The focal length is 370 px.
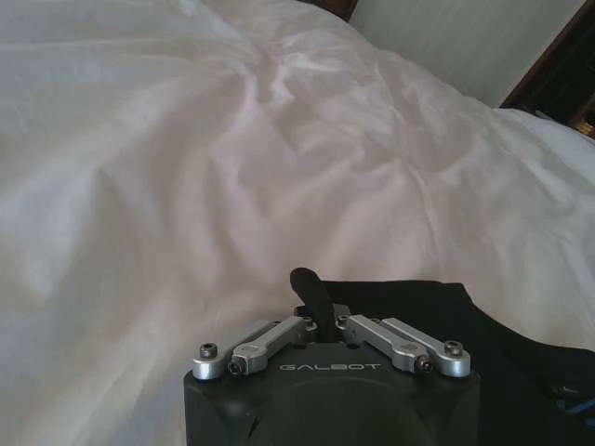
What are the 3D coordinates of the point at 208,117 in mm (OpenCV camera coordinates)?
(-80, -99, 326)

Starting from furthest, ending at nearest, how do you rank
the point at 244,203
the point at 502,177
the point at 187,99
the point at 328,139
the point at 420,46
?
the point at 420,46 → the point at 502,177 → the point at 328,139 → the point at 187,99 → the point at 244,203

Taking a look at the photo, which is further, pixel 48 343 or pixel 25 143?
pixel 25 143

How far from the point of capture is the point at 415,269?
0.929ft

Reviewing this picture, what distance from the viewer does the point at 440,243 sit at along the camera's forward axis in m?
0.32

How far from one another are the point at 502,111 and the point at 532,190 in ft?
2.72

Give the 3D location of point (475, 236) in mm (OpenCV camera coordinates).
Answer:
(182, 8, 377)

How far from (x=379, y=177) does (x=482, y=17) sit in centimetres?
313.4

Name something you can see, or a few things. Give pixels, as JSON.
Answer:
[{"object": "T-shirt", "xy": [465, 335]}]

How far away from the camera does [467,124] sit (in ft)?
2.58

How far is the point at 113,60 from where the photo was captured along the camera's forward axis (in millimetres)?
312

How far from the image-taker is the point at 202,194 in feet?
0.84

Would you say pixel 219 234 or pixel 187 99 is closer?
pixel 219 234

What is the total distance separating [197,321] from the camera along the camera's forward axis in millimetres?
178

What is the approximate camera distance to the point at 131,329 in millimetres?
161

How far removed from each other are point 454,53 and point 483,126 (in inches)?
99.65

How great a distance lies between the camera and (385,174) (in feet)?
1.25

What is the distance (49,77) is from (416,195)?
0.32m
